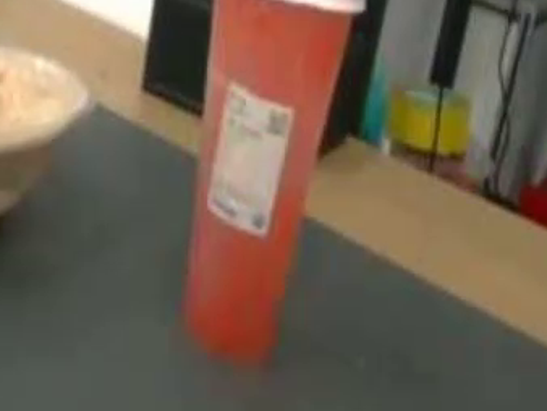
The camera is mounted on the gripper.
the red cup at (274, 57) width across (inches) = 2.5
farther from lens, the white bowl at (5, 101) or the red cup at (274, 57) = white bowl
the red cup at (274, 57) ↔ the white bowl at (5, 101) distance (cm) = 25.5
